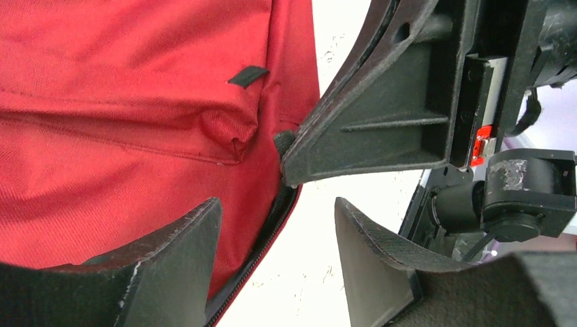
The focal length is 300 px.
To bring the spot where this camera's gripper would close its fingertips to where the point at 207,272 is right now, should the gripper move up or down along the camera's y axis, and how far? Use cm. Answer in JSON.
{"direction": "down", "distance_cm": 2.5}

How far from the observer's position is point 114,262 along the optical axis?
0.231 ft

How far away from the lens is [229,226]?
0.231 metres

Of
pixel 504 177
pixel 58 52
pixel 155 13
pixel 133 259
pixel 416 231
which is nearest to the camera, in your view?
pixel 133 259

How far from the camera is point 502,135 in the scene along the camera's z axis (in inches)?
5.19

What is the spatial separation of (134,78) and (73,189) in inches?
3.05

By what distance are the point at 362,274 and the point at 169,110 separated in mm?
166

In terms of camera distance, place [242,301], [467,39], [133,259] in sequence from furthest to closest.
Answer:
[242,301] > [467,39] > [133,259]

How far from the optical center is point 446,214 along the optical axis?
0.368 meters

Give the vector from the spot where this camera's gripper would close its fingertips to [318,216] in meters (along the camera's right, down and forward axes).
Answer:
(0.036, 0.035, 0.167)

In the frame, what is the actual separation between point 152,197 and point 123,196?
1.7 centimetres

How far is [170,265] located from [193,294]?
2.6cm

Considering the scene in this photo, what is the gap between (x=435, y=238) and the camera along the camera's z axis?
14.99 inches

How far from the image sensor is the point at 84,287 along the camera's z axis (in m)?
0.049

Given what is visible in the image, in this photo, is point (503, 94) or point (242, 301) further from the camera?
point (242, 301)

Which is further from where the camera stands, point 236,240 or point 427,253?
point 236,240

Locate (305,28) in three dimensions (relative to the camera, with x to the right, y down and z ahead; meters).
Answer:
(0.013, -0.136, 0.289)

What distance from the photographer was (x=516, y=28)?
113mm

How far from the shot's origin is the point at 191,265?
0.101 m

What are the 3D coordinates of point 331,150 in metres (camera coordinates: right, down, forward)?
(0.019, -0.008, 0.140)

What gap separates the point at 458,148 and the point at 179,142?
176 mm

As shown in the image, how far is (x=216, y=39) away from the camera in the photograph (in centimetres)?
23.3

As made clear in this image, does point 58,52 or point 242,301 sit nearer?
point 58,52

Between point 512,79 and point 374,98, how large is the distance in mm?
55

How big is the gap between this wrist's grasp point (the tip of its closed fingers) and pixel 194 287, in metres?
0.058

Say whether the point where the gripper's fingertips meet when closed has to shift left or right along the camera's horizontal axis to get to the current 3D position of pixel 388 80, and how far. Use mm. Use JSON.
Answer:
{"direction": "right", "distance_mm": 51}

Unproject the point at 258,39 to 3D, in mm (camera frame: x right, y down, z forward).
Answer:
(-29, -111, 256)
